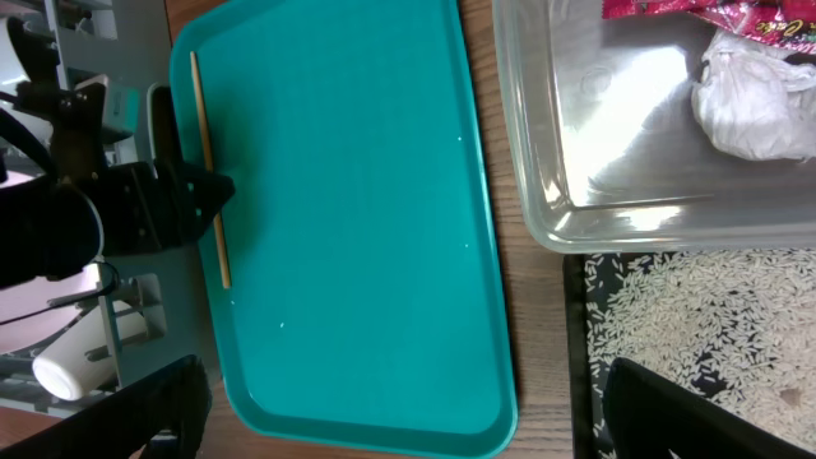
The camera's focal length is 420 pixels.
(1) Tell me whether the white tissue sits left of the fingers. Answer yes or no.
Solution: No.
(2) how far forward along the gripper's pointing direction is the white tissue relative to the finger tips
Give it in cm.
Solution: About 14.4 centimeters, forward only.
